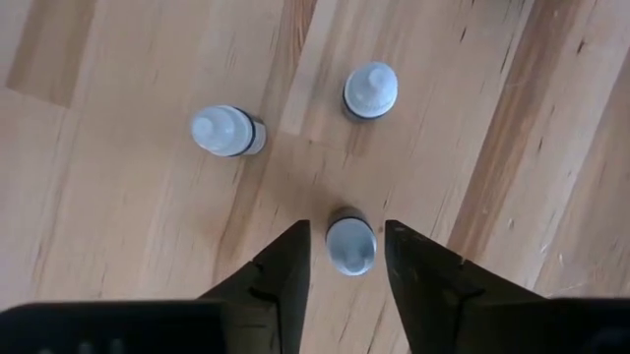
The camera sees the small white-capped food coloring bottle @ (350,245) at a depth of 11.1 centimetres.
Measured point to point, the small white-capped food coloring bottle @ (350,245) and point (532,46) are 11.4 centimetres apart.
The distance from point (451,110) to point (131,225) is 15.3 centimetres.
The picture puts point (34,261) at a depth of 14.9 centimetres.
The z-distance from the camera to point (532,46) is 13.4 centimetres.
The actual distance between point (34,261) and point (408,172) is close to 17.9 centimetres.
